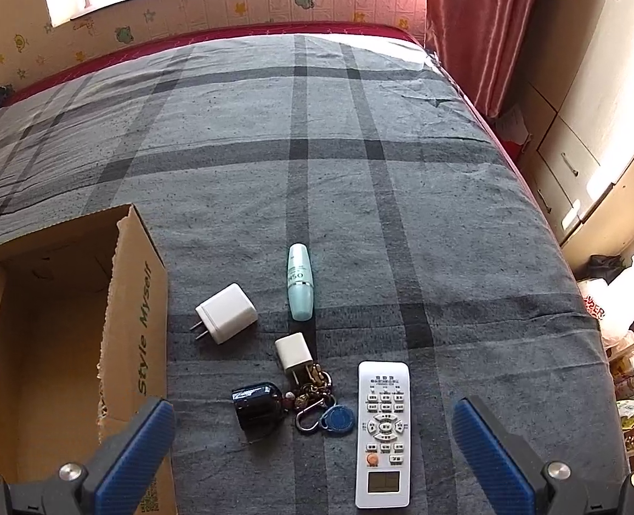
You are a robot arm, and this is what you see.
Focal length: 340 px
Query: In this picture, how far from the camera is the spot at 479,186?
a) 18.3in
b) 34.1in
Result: a
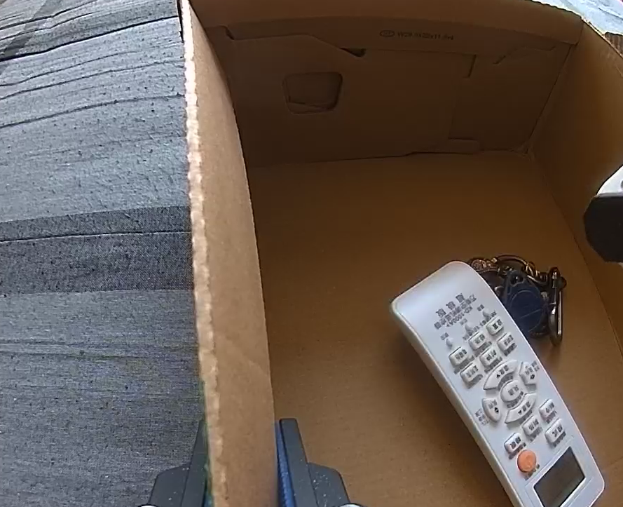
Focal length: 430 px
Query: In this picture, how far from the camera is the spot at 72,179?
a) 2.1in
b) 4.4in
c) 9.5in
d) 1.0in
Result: c
